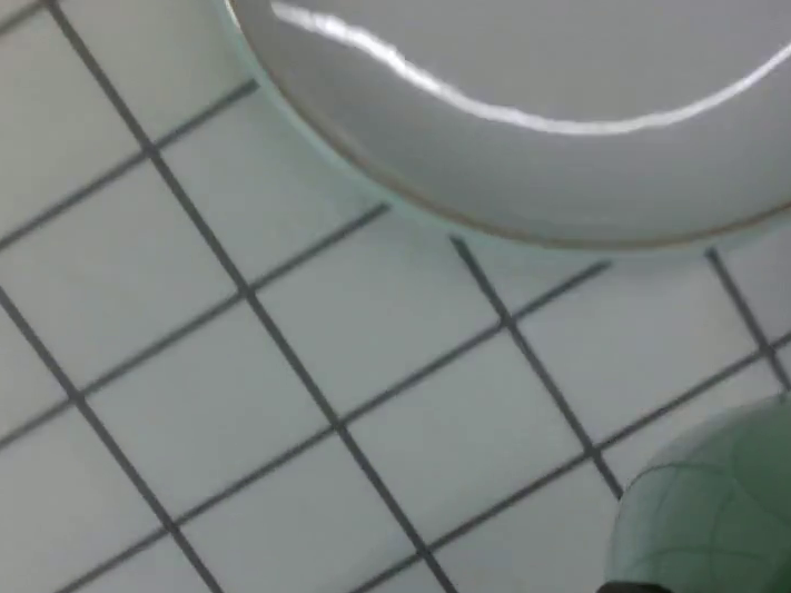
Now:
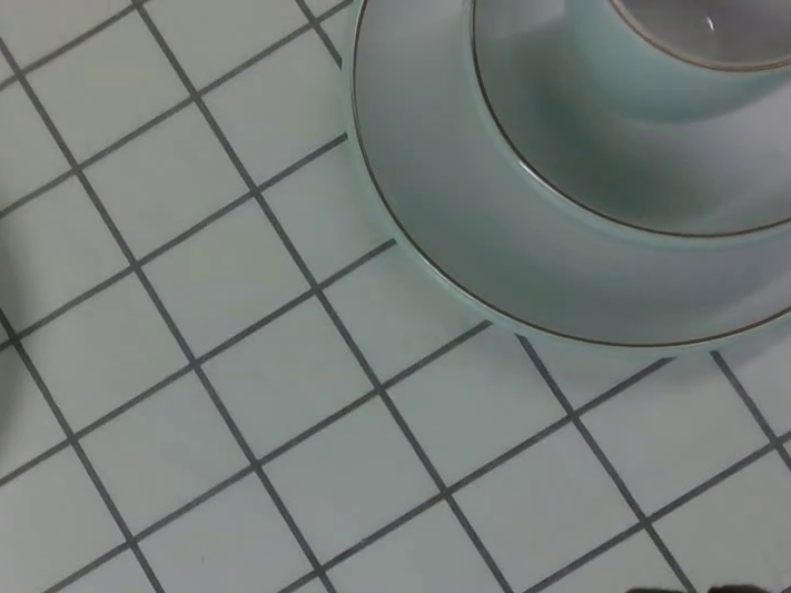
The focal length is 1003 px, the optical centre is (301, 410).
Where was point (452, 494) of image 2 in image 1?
[346, 426]
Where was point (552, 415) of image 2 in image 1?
[481, 322]
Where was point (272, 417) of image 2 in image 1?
[95, 334]
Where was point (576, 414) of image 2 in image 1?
[513, 320]
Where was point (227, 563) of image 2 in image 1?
[46, 526]
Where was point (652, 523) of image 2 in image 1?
[601, 452]
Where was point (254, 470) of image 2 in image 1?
[74, 403]
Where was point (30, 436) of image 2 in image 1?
out of view
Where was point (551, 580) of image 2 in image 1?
[473, 523]
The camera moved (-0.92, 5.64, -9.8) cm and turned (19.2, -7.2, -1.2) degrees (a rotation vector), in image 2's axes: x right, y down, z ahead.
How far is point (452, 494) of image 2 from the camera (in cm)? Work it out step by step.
Same point in image 1: (346, 426)
Lens distortion: small
Corrected for the turn = (346, 426) rotated by (-19.2, 7.2, 1.2) degrees = (478, 783)
Shift in y = 783 - 494 = 289 px
Pixels from centre = 783 - 410 = 373 px
Depth = (focal length × move down - pixels from centre × move ahead) / shift = (1003 × 5.64 - 373 × (-9.8)) / 289 = (5656.92 - (-3655.4)) / 289 = 9312.32 / 289 = 32.2 cm
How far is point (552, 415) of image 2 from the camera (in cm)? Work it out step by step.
Same point in image 1: (481, 322)
Lens distortion: small
Corrected for the turn = (481, 322) rotated by (-19.2, 7.2, 1.2) degrees = (621, 672)
Shift in y = 672 - 415 = 257 px
Pixels from centre = 672 - 410 = 262 px
Depth = (focal length × move down - pixels from centre × move ahead) / shift = (1003 × 5.64 - 262 × (-9.8)) / 257 = (5656.92 - (-2567.6)) / 257 = 8224.52 / 257 = 32.0 cm
